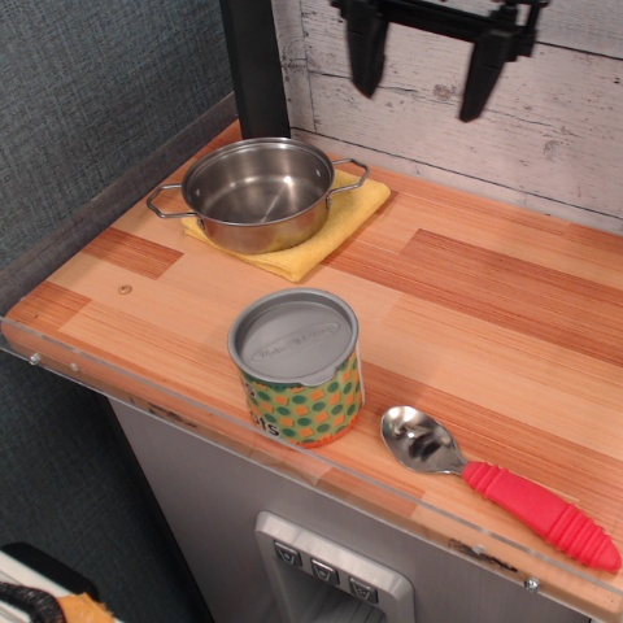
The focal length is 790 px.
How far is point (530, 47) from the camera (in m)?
0.374
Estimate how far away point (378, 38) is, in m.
0.387
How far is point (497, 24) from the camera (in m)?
0.368
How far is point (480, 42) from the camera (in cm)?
36.8
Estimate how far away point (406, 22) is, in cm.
37.9
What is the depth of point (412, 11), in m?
0.375
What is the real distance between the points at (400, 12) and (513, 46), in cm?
5.6
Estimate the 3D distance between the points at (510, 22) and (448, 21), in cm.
3.0
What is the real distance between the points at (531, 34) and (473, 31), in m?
0.028
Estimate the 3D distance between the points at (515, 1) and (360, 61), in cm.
8.1
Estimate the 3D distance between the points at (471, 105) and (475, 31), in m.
0.035
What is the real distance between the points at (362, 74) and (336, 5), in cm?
3.4
